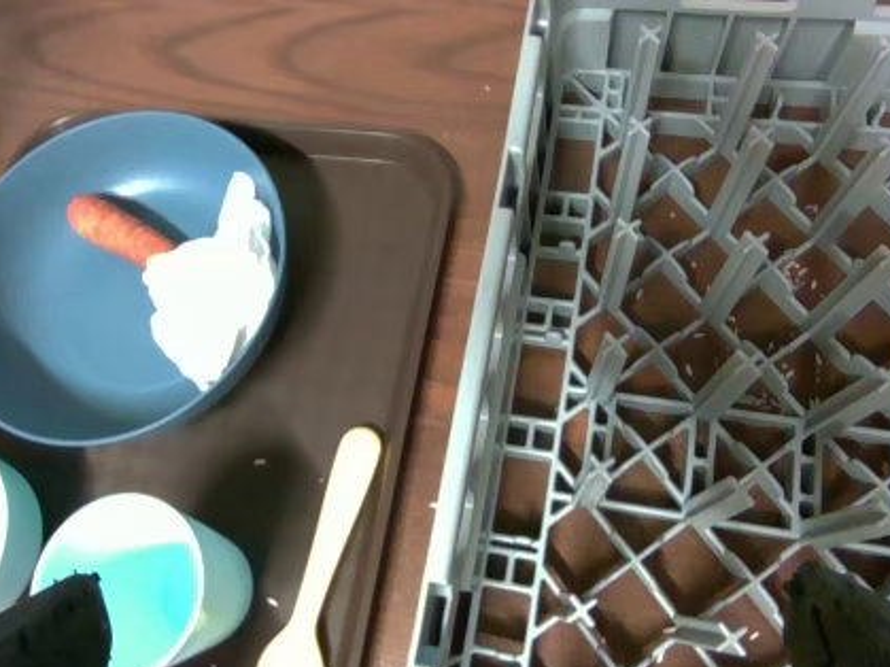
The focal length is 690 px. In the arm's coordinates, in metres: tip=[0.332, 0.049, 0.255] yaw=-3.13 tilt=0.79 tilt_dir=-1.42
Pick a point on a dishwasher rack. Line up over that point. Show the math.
Dishwasher rack: at (791, 362)
Spot straight below the gripper: (506, 629)
Gap right in the image: about 0.151 m
Gap up in the image: about 0.131 m
Image right, in the arm's axes = (cos(yaw), sin(yaw)) = (cos(-3.13), sin(-3.13)) = (-1.000, -0.012)
Image up, in the arm's axes = (-sin(yaw), cos(yaw)) = (0.012, -1.000)
Move = gap right * image right + gap up * image up = 0.151 * (-1.000, -0.012) + 0.131 * (0.012, -1.000) = (-0.149, -0.133) m
New position = tip + move = (0.332, 0.049) + (-0.149, -0.133) = (0.183, -0.084) m
Distance to move = sqrt((-0.149)^2 + (-0.133)^2) = 0.200 m
Already lined up (within 0.02 m)? 0.200 >= 0.02, so no
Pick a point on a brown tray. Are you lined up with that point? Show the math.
Brown tray: at (238, 466)
Spot straight below the gripper: (506, 629)
Gap right in the image: about -0.145 m
Gap up in the image: about 0.084 m
Image right, in the arm's axes = (cos(yaw), sin(yaw)) = (cos(-3.13), sin(-3.13)) = (-1.000, -0.012)
Image up, in the arm's axes = (-sin(yaw), cos(yaw)) = (0.012, -1.000)
Move = gap right * image right + gap up * image up = -0.145 * (-1.000, -0.012) + 0.084 * (0.012, -1.000) = (0.146, -0.082) m
New position = tip + move = (0.332, 0.049) + (0.146, -0.082) = (0.478, -0.033) m
Distance to move = sqrt(0.146^2 + (-0.082)^2) = 0.167 m
Lined up (within 0.02 m)? 0.167 >= 0.02, so no
